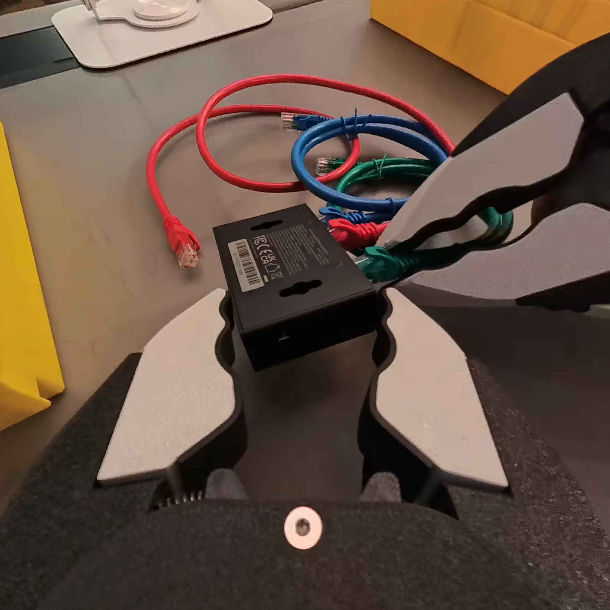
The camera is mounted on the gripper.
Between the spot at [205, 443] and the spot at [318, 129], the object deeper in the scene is the spot at [318, 129].
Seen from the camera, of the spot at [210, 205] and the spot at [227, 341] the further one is the spot at [210, 205].
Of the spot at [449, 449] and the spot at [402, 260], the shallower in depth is the spot at [449, 449].
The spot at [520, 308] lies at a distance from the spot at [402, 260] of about 9.5 centimetres.
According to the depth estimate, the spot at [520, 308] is 18.5 centimetres from the camera.
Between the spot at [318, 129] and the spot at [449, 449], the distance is 22.5 centimetres.
